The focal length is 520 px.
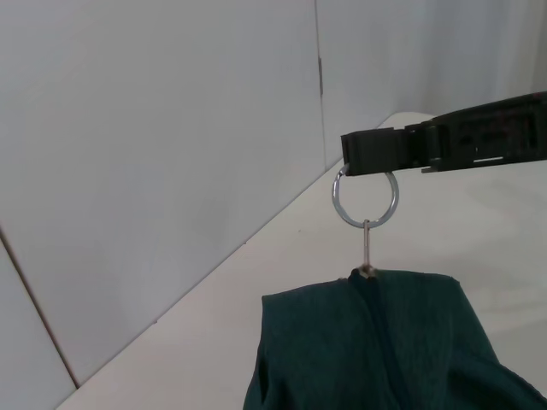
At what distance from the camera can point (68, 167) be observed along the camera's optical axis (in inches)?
14.13

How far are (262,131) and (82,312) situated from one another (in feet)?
0.795

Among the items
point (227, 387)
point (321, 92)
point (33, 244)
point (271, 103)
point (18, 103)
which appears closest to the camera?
point (18, 103)

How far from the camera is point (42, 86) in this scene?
32.6 cm

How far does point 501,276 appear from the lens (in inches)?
19.05

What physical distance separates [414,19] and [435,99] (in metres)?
0.194

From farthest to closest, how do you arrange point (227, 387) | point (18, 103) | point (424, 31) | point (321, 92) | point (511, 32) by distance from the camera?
1. point (511, 32)
2. point (424, 31)
3. point (321, 92)
4. point (227, 387)
5. point (18, 103)

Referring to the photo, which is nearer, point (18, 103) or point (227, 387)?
point (18, 103)

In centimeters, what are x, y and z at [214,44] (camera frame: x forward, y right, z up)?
(43.5, -4.5, 13.5)

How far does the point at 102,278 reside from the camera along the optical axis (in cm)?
41.3

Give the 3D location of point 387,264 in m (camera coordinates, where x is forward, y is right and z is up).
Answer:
(0.514, 0.118, -0.056)

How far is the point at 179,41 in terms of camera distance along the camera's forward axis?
0.405 metres

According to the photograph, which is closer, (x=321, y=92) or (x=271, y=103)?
(x=271, y=103)

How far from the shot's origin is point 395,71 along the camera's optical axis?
0.740 m

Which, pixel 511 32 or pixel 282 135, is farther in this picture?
pixel 511 32

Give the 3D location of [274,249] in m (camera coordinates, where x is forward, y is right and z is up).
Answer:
(0.552, 0.007, -0.045)

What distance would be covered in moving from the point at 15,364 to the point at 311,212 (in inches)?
13.39

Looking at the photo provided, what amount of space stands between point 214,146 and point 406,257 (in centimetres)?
21.9

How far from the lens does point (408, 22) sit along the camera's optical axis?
0.728 metres

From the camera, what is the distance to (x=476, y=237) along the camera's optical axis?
53.3 cm

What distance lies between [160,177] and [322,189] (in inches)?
10.24

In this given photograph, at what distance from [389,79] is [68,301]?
0.528 m

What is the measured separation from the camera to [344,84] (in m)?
0.632
